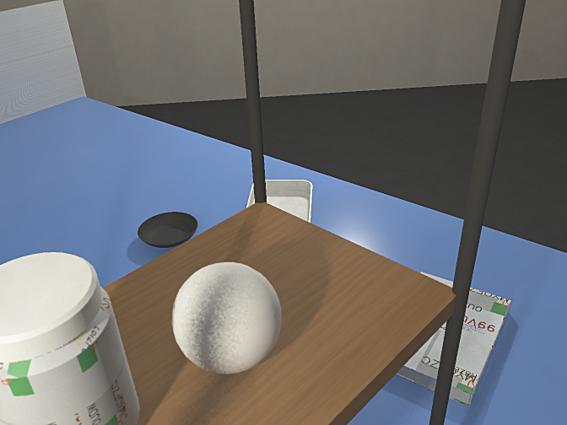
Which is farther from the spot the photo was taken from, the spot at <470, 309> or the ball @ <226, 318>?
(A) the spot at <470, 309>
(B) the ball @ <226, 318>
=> A
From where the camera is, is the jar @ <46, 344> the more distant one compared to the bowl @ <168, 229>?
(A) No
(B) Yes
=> A
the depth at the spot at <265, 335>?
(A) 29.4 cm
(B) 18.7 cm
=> A
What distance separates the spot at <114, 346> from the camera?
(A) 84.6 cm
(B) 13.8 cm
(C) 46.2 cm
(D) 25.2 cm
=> D
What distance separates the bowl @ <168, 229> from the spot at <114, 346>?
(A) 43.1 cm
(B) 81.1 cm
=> B
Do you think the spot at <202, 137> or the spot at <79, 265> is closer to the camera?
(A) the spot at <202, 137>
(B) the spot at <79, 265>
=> B
